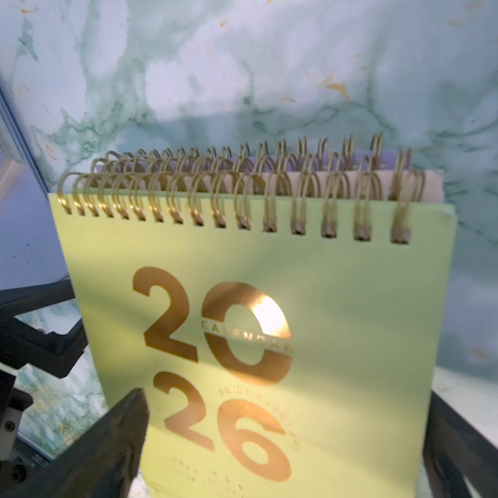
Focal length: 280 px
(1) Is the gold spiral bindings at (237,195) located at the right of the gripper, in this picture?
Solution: Nope.
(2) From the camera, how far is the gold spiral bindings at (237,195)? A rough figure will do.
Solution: About 81 mm.
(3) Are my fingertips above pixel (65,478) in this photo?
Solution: Yep.
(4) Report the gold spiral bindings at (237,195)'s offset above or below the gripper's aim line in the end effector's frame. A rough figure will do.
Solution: 64 mm up.
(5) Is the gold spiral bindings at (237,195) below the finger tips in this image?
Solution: Nope.
